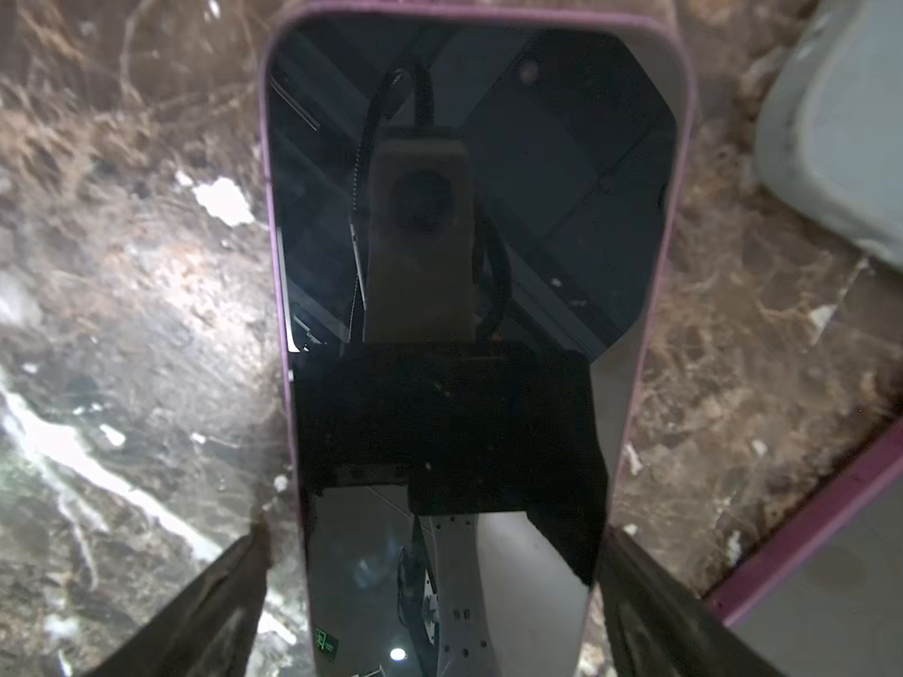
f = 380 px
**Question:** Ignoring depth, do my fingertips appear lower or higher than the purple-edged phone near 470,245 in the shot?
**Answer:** lower

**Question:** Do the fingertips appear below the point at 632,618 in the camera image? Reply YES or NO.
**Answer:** NO

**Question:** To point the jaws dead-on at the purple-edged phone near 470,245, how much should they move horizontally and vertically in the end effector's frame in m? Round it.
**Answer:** right by 0.01 / up by 0.07

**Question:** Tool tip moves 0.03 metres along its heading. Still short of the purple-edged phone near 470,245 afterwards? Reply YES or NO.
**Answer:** NO

